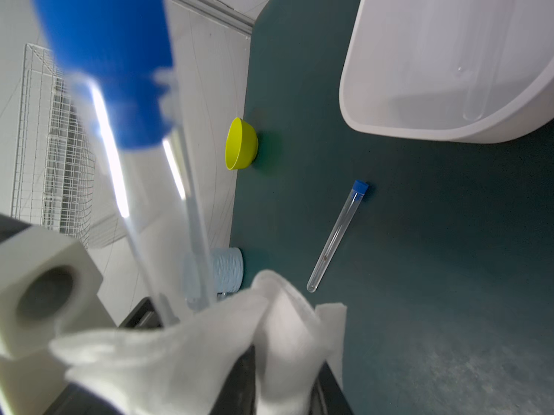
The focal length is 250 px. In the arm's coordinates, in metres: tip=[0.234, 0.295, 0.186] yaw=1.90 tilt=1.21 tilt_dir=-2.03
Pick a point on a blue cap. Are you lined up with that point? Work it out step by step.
Blue cap: pixel (360, 186)
Where the gripper would land if it went straight down: (496, 329)
Error right in the image ≈ -0.094 m
Error up in the image ≈ 0.130 m
Image right, in the arm's axes = (cos(yaw), sin(yaw)) = (cos(1.90), sin(1.90)) = (-0.323, 0.946)
Image up, in the arm's axes = (-sin(yaw), cos(yaw)) = (-0.946, -0.323)
Move = error right * image right + error up * image up = -0.094 * (-0.323, 0.946) + 0.130 * (-0.946, -0.323) = (-0.093, -0.131) m
New position = tip + move = (0.234, 0.295) + (-0.093, -0.131) = (0.141, 0.164) m
Distance to move = sqrt((-0.093)^2 + (-0.131)^2) = 0.161 m
Lined up (within 0.02 m)? 0.161 >= 0.02, so no
